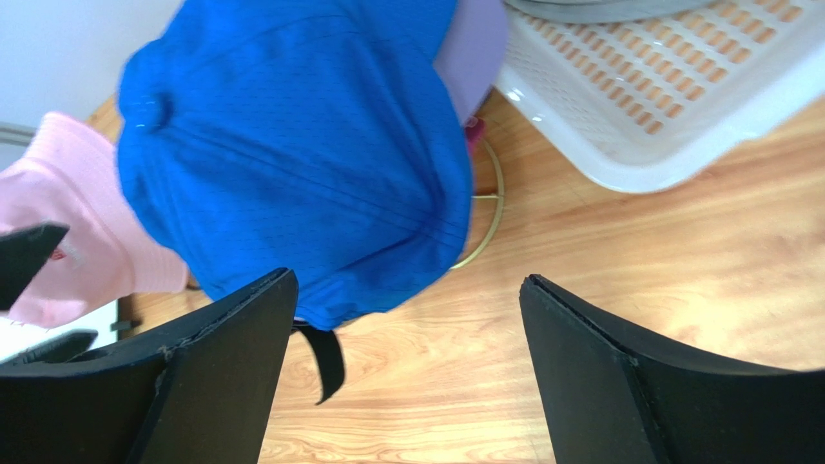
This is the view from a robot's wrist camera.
**Question:** The basket located at x=659, y=106 would end up on which side, left or right, if the picture were turned through 360°? Format: JSON
**Answer:** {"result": "right"}

**Question:** If the gripper and the blue cap located at x=290, y=155 were listed in the camera's left-to-right order, would the blue cap located at x=290, y=155 come last? Format: JSON
**Answer:** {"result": "no"}

